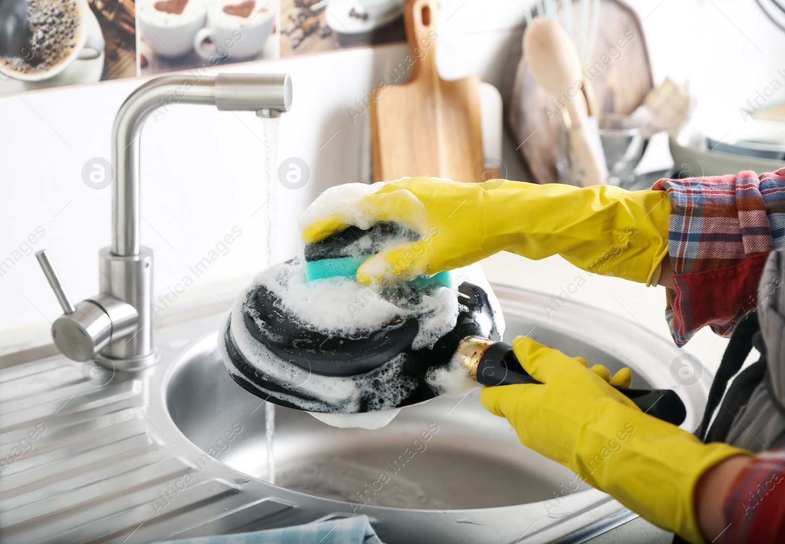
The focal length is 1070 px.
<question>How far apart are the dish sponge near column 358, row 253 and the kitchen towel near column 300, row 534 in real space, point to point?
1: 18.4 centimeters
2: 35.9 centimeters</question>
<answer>1</answer>
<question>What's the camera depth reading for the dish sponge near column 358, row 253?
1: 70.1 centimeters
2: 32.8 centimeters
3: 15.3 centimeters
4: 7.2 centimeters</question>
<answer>1</answer>
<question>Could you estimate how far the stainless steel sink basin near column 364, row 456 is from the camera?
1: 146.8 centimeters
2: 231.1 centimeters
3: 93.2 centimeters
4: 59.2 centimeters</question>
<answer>3</answer>
